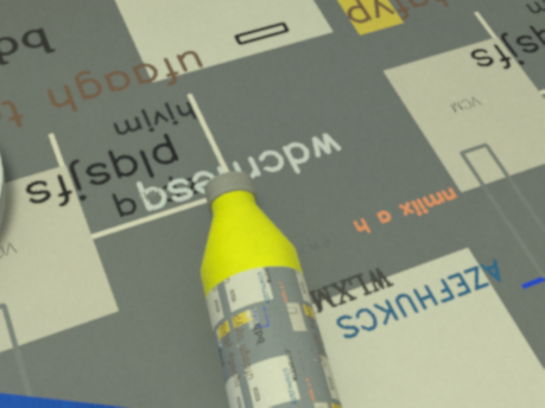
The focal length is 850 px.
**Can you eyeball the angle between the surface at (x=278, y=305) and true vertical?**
80°

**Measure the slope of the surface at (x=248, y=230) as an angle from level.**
23°

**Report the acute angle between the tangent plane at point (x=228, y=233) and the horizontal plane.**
34°

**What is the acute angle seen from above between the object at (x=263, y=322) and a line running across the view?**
76°

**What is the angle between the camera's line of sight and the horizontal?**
58°

